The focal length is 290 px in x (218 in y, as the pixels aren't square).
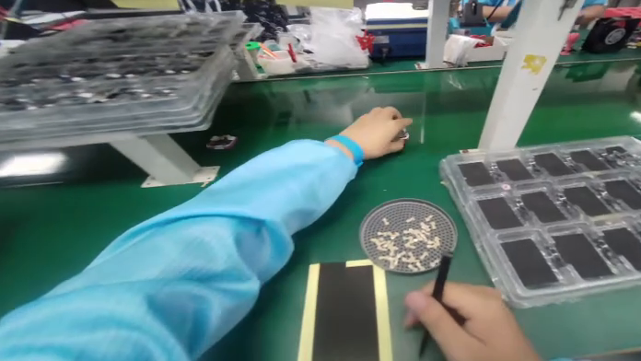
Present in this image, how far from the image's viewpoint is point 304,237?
393mm

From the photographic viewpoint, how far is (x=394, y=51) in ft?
2.26

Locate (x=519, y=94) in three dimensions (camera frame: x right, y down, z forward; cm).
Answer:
(23.4, -13.3, 28.2)

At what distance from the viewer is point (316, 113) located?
0.90 metres

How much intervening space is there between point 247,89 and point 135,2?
0.957 ft

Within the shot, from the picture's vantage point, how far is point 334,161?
323 millimetres

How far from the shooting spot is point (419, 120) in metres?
0.90

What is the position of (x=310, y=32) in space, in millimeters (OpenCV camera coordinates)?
(-38, -538, 742)

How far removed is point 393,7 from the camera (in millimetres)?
698

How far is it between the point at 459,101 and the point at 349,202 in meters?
0.62

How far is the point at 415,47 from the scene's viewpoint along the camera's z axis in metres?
0.66

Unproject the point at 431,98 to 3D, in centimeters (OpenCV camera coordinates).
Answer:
(33.3, -33.2, 79.5)

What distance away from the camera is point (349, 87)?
83.5 cm

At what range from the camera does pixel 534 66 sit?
0.24 meters

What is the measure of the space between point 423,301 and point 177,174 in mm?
415
